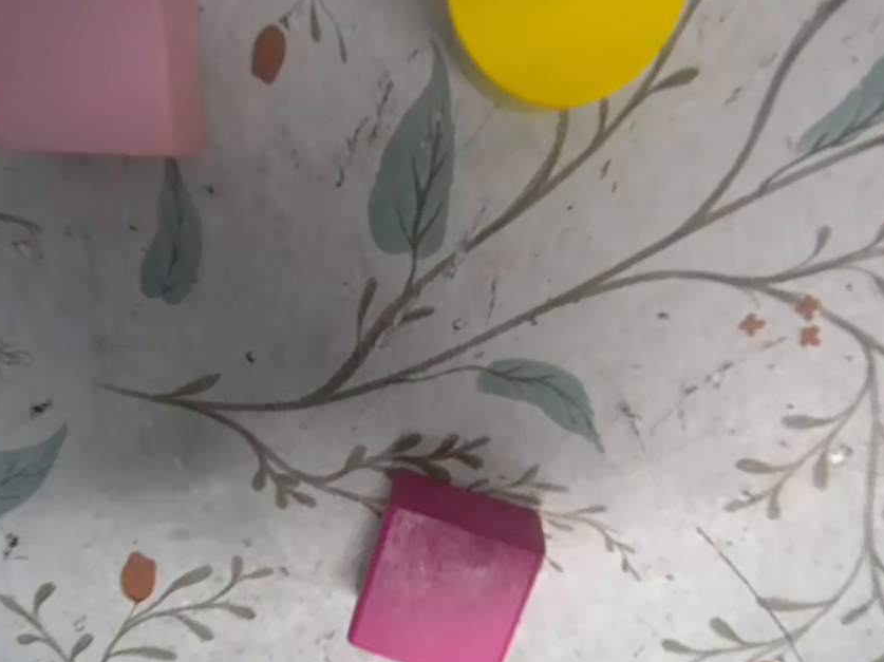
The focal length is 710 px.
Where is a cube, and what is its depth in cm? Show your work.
Location: (449, 582)
Edges: (371, 557), (525, 605)
Span in the image = √((525 − 371)² + (605 − 557)²) = 161 px
True span ≈ 2.9 cm
Distance = focal length × true span ÷ span in the image = 710 × 2.9 ÷ 161 = 12.8 cm
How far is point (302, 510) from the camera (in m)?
0.144
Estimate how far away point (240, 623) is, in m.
0.154
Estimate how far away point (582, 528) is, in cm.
14.2
